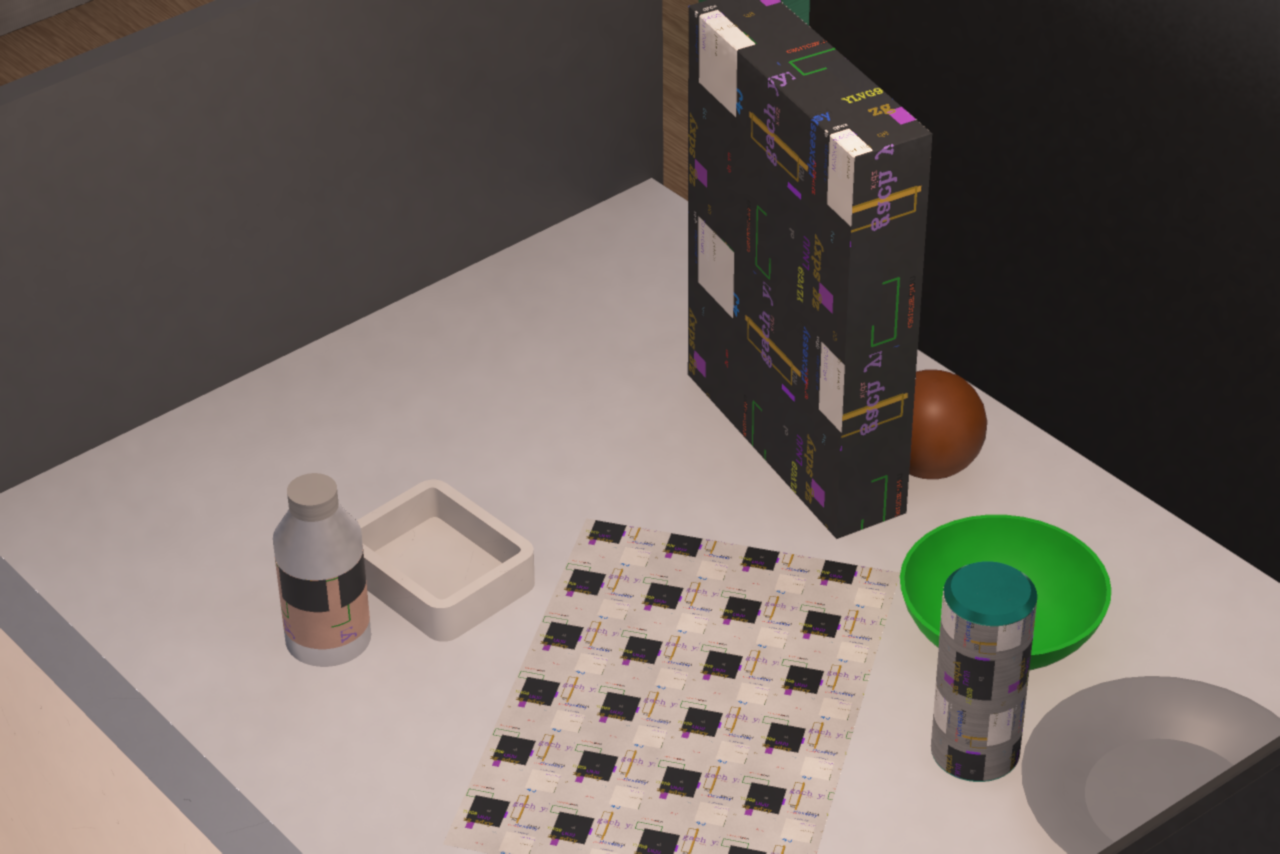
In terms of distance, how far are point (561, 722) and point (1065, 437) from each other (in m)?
0.647

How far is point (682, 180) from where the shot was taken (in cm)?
319.4

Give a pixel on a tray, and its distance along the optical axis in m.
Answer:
(443, 560), 1.774 m

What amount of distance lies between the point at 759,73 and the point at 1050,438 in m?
0.358

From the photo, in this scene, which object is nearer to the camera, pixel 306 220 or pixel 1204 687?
pixel 1204 687

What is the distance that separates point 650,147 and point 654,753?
0.616 meters

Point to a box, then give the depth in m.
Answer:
(805, 257), 1.702 m

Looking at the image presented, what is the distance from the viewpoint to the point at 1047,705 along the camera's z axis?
167.0cm

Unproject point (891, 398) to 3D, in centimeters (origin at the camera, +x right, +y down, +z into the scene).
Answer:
(15.9, -1.8, 173.8)

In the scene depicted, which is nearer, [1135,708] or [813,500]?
[1135,708]

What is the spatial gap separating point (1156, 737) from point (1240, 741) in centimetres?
4.9

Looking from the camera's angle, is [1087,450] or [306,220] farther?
[1087,450]

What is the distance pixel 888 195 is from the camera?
5.363ft

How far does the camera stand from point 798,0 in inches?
132.65

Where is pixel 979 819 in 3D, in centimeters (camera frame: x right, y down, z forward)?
(19.7, 22.8, 159.8)

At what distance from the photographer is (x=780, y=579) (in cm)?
176.1

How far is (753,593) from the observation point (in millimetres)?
1751

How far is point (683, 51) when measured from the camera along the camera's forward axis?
3.417 m

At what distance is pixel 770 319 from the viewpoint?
177.6 cm
